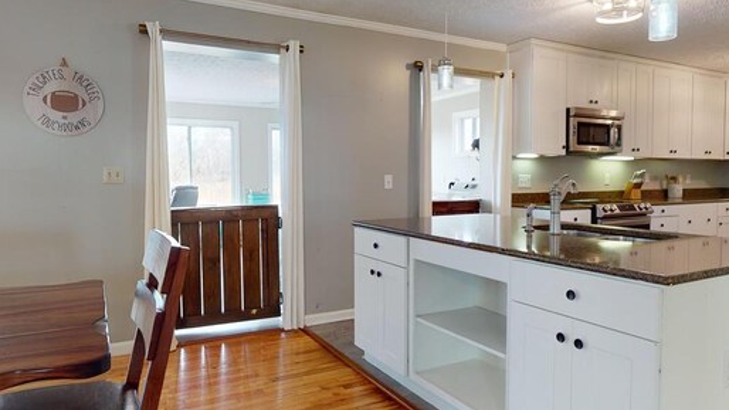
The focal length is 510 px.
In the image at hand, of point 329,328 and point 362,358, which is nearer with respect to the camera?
point 362,358

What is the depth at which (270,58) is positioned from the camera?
3823 millimetres

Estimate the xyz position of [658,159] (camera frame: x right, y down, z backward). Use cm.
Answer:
(346, -53, -583)

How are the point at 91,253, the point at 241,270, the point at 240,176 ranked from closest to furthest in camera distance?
the point at 91,253
the point at 241,270
the point at 240,176

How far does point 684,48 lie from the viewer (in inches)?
185

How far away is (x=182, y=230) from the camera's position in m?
3.67

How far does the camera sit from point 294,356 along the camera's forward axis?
3.26 m

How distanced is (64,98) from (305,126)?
1548 mm

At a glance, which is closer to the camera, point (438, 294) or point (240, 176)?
point (438, 294)

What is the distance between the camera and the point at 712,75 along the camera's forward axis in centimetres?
566

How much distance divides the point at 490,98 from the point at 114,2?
122 inches

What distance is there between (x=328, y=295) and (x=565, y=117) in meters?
2.75

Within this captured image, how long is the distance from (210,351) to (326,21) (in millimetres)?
2526

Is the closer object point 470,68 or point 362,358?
point 362,358

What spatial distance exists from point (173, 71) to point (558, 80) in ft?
14.2

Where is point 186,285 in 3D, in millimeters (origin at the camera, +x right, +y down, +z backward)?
(-1270, 578, -3696)

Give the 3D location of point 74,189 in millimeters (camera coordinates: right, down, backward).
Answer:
(-1783, -97, -3199)

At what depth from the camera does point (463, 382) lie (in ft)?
8.11

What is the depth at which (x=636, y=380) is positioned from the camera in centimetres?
149

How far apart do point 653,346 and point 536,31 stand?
3461 mm

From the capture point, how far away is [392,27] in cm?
414

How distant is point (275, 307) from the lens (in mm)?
3990

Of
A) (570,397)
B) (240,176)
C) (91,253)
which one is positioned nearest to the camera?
(570,397)
